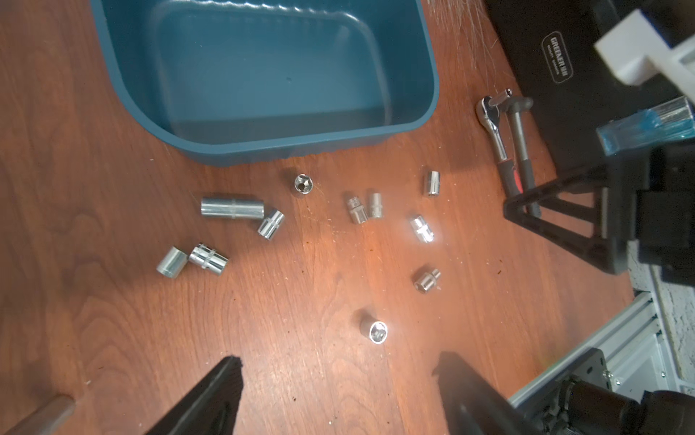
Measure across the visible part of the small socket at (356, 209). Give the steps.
Physical size ≈ 2.6 cm
Edges: (352, 198), (362, 223)
Size in the image = √((362 - 352)² + (223 - 198)²) = 27 px
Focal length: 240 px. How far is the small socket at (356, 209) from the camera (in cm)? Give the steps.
Distance = focal length · physical size / size in the image = 240 · 2.6 / 27 = 23.1 cm
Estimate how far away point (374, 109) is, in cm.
27.4
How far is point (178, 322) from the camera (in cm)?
19.4
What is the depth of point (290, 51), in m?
0.25
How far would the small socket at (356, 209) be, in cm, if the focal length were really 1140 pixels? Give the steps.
Distance = focal length · physical size / size in the image = 1140 · 2.6 / 27 = 109.8 cm
